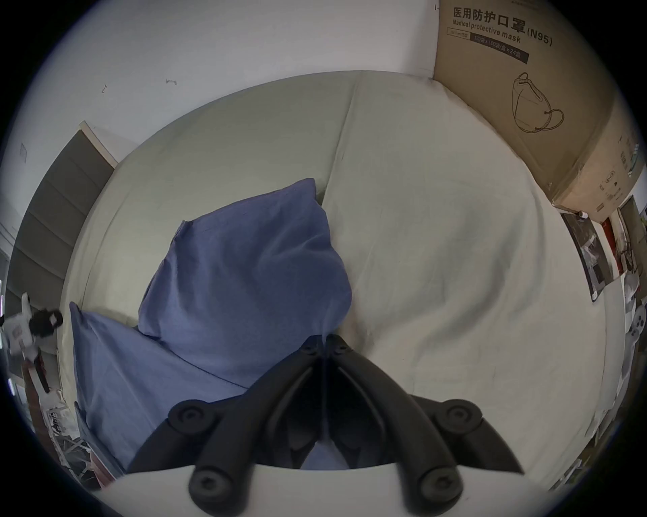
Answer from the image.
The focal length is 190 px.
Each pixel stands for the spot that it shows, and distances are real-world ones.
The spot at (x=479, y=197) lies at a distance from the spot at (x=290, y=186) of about 225 mm.
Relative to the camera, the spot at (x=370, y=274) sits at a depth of 153 mm.
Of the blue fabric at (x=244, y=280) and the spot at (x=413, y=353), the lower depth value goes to the spot at (x=413, y=353).
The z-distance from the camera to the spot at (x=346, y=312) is 132 mm.
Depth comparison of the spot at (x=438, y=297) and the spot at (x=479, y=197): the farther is the spot at (x=479, y=197).
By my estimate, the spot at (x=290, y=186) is 185 mm from the camera.
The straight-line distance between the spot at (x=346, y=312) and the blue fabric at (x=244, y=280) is 86 mm.
